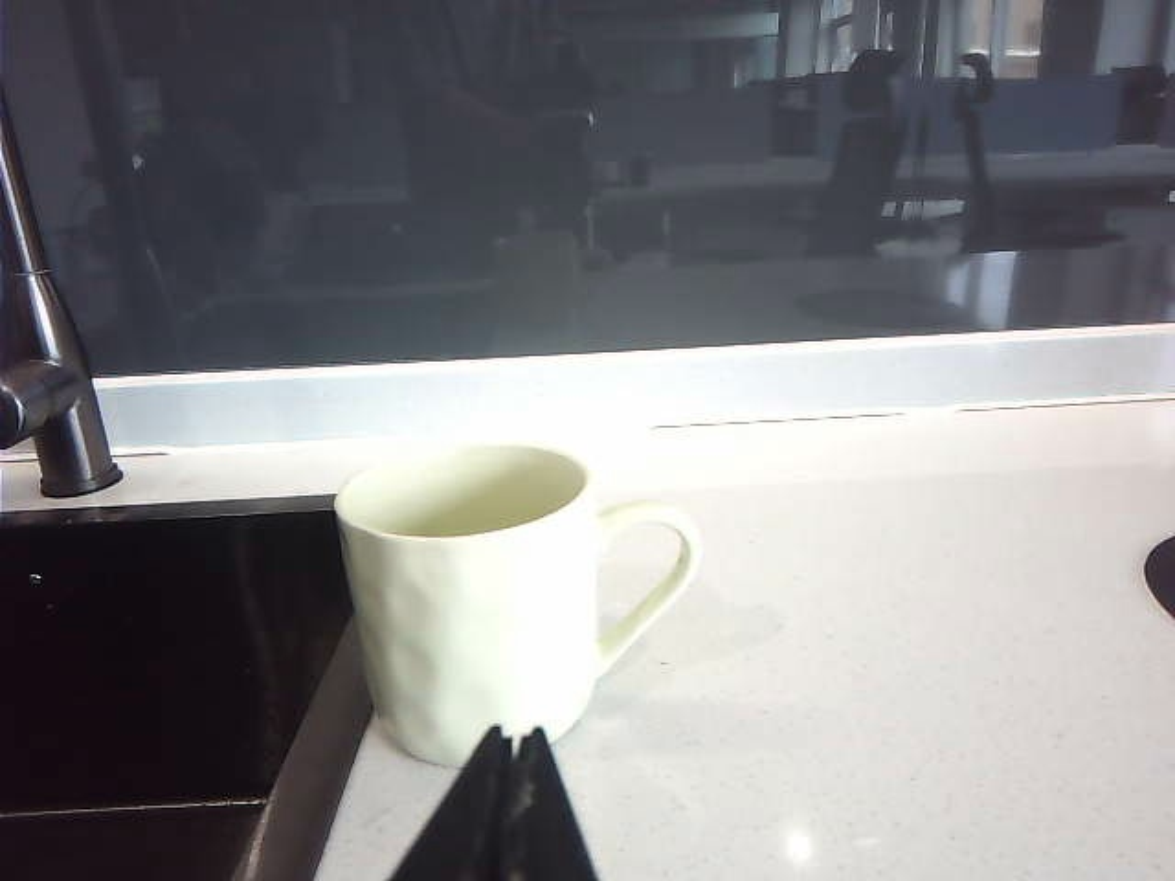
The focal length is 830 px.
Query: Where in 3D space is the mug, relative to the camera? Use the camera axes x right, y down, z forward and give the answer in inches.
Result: (-1.5, 1.3, 10.1)
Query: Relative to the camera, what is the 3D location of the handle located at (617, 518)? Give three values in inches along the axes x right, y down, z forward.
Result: (0.3, 1.1, 11.8)
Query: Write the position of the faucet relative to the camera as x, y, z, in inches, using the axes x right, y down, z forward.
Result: (-13.2, -1.1, 20.0)
